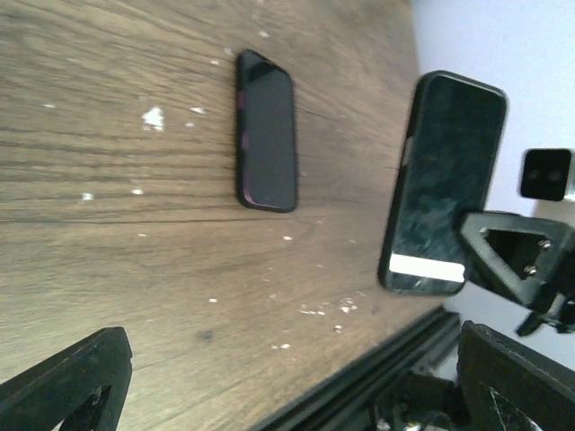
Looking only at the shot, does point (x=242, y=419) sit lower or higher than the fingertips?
lower
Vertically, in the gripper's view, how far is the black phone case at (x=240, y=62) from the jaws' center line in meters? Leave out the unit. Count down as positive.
-0.066
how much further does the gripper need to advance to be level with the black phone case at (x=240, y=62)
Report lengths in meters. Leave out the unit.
0.282
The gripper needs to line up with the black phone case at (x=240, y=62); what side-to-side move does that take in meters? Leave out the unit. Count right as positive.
-0.048
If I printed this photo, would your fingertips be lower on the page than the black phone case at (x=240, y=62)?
yes
